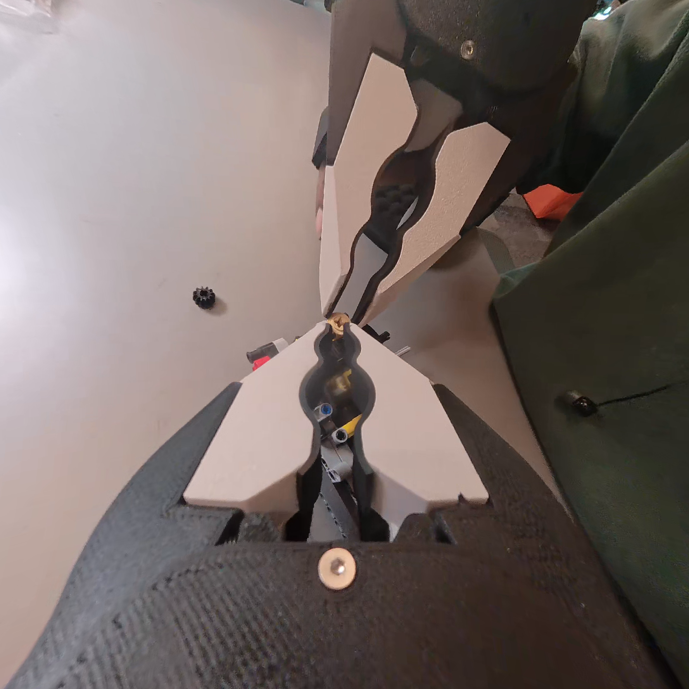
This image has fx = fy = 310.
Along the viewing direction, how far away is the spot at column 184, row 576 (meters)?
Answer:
Around 0.047 meters.
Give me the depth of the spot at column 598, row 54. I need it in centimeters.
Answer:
Roughly 27.8 centimeters from the viewpoint.
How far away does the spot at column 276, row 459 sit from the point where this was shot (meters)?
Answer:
Around 0.071 meters.
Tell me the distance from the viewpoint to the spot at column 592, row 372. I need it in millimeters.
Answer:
223 millimeters or so.
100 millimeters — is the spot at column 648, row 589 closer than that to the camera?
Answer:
No
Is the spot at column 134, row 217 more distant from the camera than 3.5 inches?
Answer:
Yes
